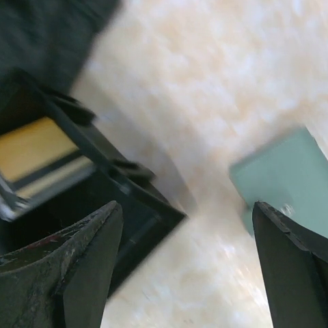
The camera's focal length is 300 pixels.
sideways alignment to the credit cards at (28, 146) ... left 144 millimeters
